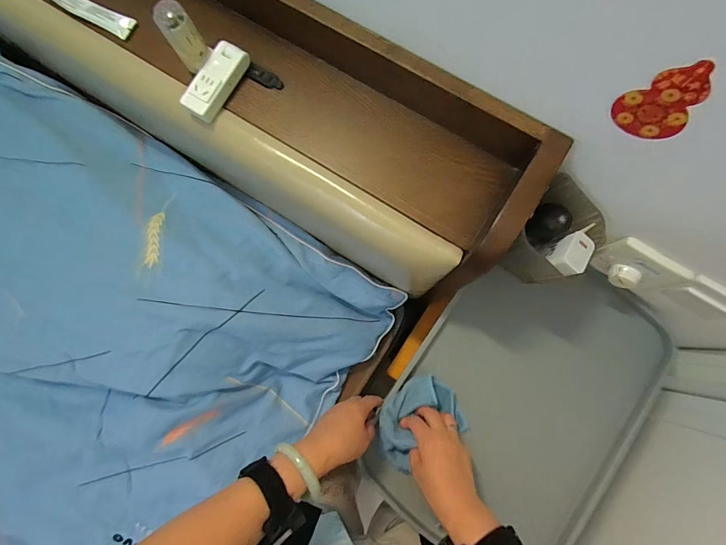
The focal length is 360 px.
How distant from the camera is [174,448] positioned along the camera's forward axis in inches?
23.08

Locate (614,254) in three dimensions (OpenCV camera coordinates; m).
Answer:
(0.321, -0.023, 0.455)

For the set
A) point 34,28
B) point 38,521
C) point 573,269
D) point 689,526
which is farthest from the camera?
point 38,521

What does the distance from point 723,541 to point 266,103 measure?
79.4 centimetres

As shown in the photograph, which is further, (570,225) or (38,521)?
(38,521)

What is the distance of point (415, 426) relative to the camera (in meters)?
0.458

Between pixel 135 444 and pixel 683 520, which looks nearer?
pixel 683 520

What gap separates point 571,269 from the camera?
384 millimetres

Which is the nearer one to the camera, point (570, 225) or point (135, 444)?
point (570, 225)

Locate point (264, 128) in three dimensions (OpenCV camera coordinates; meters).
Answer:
(-0.118, -0.173, 0.428)

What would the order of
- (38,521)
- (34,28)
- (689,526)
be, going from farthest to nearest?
(38,521) > (34,28) > (689,526)

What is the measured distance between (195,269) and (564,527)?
650mm

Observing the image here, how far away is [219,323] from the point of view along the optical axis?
559 millimetres

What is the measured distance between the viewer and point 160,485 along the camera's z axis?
60.3 cm

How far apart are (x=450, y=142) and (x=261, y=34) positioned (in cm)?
27.0

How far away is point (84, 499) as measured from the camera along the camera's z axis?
2.060 ft

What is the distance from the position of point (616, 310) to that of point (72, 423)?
917 mm

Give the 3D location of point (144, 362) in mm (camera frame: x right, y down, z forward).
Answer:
(-332, 137, 542)

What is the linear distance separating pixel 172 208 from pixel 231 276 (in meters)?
0.153

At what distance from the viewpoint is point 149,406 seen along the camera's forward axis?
0.570 m

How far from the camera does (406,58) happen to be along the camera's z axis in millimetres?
366

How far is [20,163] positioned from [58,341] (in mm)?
309

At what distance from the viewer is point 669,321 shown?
1.656 feet
